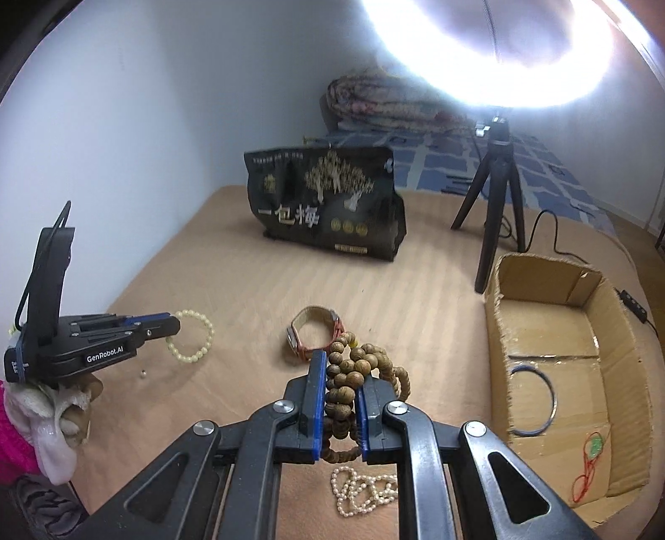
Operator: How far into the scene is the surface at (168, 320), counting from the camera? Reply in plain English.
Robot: 20.2 centimetres.
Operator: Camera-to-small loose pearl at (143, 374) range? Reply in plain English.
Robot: Somewhere near 25.7 centimetres.
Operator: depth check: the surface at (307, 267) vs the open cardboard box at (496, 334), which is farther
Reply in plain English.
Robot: The farther one is the surface at (307, 267).
